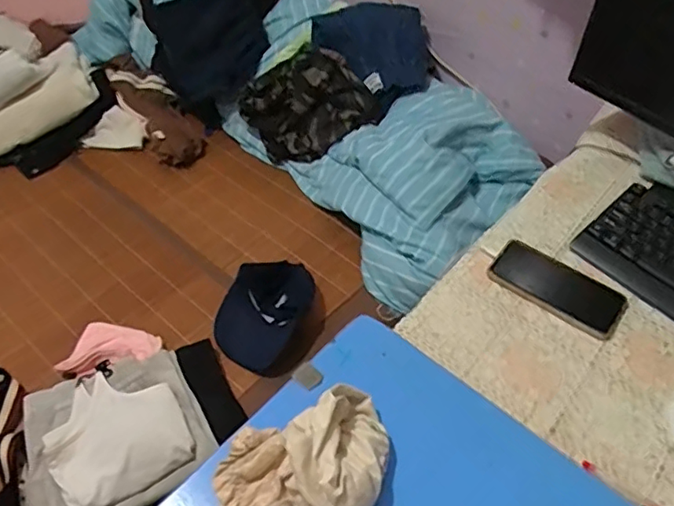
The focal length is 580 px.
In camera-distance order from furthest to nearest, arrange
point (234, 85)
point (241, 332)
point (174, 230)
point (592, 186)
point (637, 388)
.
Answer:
point (234, 85) → point (174, 230) → point (241, 332) → point (592, 186) → point (637, 388)

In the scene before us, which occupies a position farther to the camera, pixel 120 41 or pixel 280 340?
pixel 120 41

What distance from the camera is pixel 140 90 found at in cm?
145.7

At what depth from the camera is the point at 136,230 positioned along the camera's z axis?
1270mm

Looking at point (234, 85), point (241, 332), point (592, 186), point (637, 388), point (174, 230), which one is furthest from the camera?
point (234, 85)

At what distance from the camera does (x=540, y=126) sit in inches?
52.74

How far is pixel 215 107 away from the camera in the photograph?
4.921 ft

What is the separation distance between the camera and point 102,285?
1.159 m

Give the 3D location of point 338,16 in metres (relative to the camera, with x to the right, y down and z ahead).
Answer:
(0.005, -0.549, 1.345)

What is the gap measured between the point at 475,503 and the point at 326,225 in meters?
0.782

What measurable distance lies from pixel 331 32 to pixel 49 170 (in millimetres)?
760

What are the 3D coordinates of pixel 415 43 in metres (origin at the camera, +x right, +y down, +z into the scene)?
(0.185, -0.491, 1.356)

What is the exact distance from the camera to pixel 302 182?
1.345 m

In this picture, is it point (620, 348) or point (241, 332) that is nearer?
point (620, 348)

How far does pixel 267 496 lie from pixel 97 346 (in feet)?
2.084

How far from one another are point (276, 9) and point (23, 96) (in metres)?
0.628

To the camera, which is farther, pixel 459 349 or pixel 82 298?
pixel 82 298

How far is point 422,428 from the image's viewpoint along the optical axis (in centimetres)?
61.8

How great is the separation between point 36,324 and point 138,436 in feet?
1.265

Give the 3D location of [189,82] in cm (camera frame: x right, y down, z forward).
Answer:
(-37.1, -42.9, 145.9)

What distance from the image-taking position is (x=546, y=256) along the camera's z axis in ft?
2.560

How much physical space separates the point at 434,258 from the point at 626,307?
41.9 cm

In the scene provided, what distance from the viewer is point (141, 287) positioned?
3.832 ft
